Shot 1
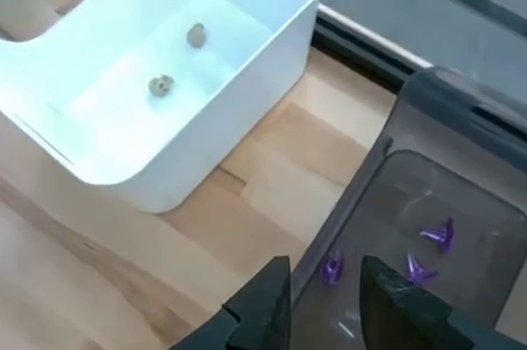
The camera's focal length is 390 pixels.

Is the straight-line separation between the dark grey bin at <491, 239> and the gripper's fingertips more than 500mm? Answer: No.
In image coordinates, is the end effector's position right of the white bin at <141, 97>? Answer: Yes.
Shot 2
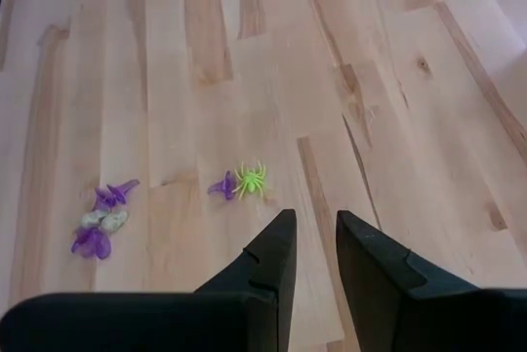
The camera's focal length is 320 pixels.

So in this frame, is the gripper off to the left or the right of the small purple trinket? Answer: Right.
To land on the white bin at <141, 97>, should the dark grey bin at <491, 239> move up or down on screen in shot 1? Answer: Up.
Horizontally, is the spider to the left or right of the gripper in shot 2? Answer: Left.
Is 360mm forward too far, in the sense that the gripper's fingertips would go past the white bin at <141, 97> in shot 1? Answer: Yes.
